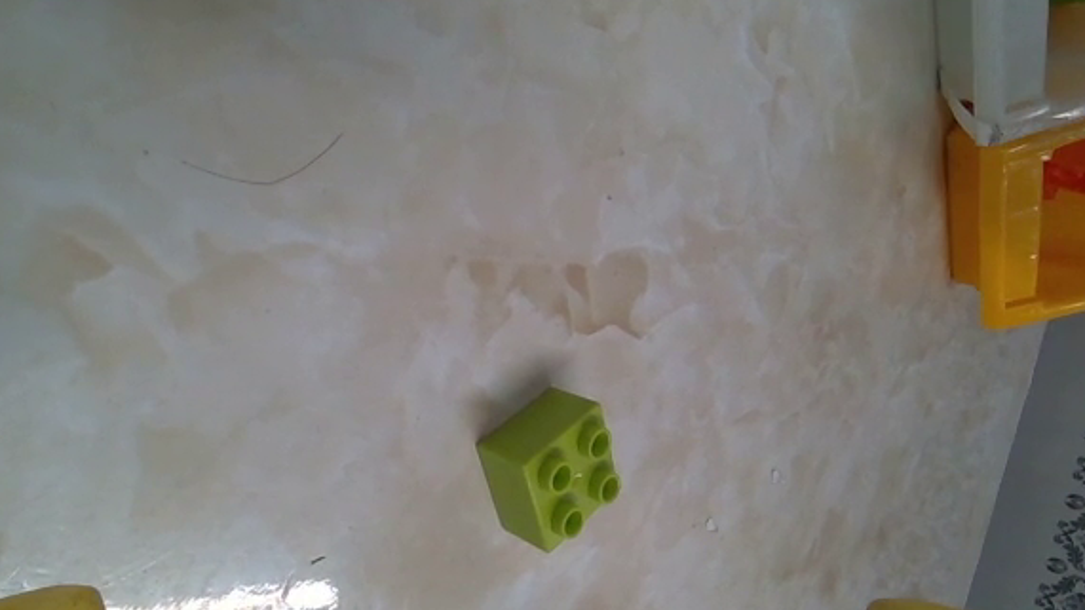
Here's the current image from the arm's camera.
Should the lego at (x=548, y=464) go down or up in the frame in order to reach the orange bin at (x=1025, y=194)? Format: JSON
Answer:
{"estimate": "up"}
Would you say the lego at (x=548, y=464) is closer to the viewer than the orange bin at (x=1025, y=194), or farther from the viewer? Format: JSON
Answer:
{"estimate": "closer"}
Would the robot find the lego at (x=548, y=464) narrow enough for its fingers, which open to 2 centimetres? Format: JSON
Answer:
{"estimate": false}
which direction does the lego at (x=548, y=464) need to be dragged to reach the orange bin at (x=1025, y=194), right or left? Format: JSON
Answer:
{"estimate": "right"}
